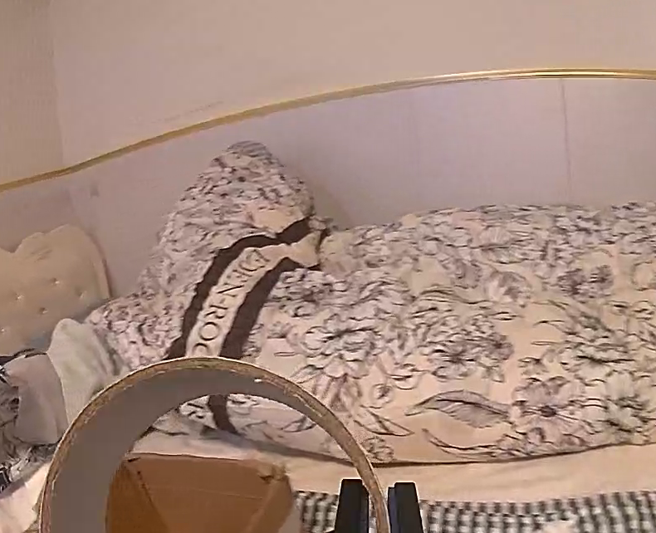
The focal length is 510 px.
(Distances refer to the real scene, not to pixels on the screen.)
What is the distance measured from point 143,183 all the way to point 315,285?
1137 millimetres

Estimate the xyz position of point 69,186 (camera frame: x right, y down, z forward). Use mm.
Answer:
(-1024, -355, 1848)

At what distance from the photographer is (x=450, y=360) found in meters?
0.668

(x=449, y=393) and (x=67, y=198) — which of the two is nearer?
(x=449, y=393)

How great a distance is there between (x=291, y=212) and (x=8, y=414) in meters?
0.938

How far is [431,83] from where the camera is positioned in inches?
50.70

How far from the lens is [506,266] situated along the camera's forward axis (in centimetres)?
83.7

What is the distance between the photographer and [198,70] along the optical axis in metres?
1.536

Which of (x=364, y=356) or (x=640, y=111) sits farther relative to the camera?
(x=640, y=111)

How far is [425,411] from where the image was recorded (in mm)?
643

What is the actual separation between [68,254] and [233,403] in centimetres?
132.2

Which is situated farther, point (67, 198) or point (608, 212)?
point (67, 198)

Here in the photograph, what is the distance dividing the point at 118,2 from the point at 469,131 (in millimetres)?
1321

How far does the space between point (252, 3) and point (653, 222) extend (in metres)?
1.249

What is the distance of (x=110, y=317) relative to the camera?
898 mm

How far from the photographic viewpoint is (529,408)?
0.611 meters

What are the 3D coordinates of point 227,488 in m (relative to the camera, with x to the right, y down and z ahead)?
(-0.110, 0.230, 0.499)

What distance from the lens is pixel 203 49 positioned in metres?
1.512

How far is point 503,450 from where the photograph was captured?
615 mm

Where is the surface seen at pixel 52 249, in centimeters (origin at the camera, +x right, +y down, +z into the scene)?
(-99.3, -10.1, 167.0)

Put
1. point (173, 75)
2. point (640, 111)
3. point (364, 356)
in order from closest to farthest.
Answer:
point (364, 356), point (640, 111), point (173, 75)

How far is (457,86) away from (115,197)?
1235mm

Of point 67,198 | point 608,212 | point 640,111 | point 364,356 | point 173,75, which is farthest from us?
point 67,198
